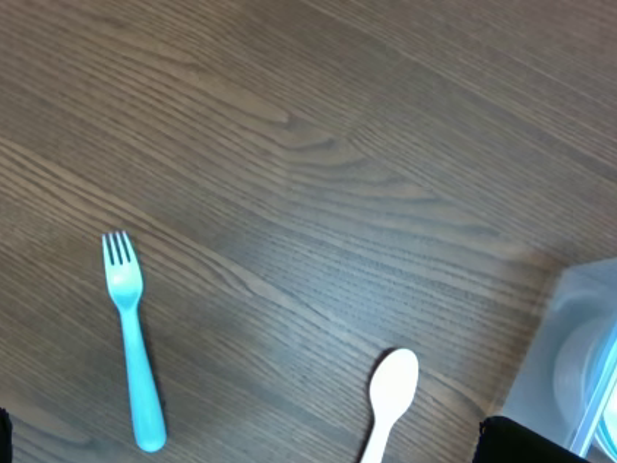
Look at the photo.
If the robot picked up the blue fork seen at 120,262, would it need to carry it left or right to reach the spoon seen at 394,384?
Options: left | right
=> right
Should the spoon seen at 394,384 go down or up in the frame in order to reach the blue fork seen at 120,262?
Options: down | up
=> up
